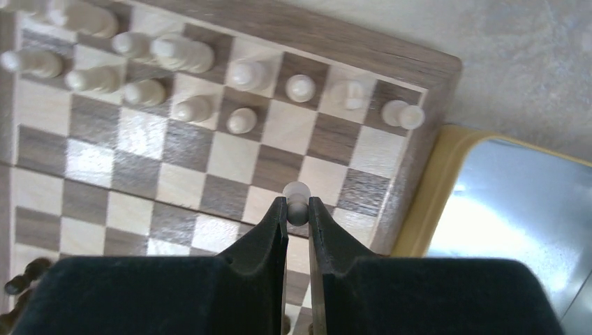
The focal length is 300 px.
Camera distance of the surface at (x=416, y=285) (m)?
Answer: Roughly 0.032 m from the viewpoint.
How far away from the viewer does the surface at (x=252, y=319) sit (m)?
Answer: It's about 0.056 m away.
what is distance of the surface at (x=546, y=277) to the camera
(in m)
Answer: Around 0.260 m.
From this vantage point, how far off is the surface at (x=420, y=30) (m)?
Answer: I'd say 0.207 m.
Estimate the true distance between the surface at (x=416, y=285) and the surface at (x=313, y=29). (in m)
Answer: ~0.180 m
